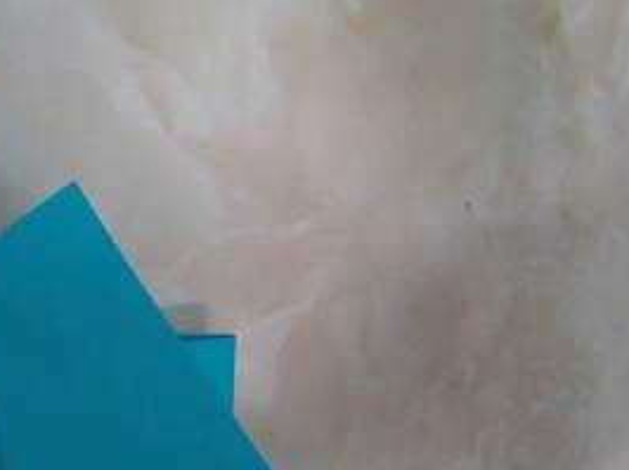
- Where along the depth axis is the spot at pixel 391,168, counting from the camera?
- 17.1 centimeters
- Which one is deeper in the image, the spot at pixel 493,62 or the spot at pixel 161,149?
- The spot at pixel 493,62
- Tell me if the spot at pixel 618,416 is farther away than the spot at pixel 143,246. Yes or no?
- Yes
